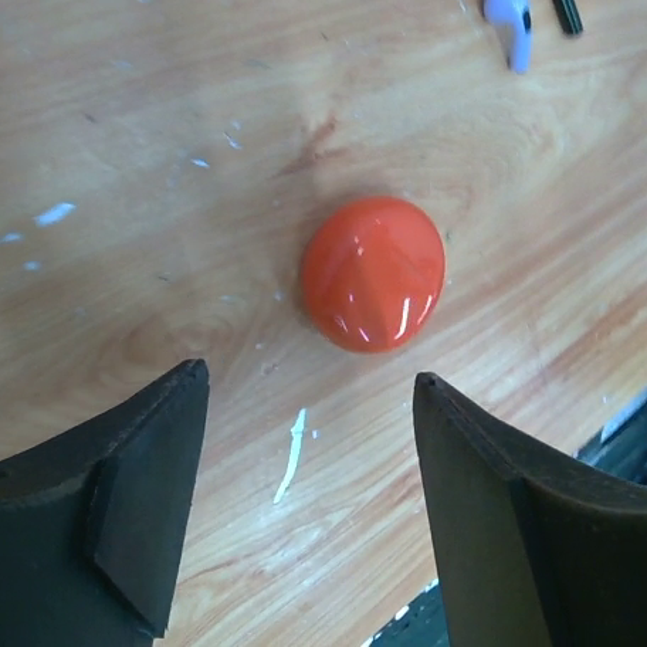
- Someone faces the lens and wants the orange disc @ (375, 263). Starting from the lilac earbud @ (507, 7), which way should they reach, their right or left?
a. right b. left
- a
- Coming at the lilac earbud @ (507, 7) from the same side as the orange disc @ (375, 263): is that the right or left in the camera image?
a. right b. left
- b
